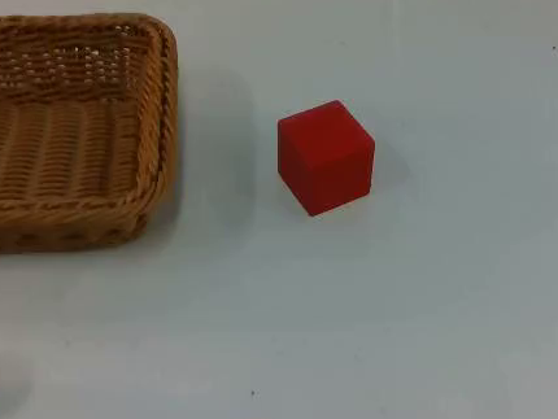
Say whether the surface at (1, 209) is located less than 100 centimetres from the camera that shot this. Yes.
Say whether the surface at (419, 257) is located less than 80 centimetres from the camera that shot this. Yes.
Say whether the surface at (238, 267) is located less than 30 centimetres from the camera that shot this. No.
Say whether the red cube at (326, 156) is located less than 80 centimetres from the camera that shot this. Yes.
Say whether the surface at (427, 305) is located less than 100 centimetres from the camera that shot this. Yes.
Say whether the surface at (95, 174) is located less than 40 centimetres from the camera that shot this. No.
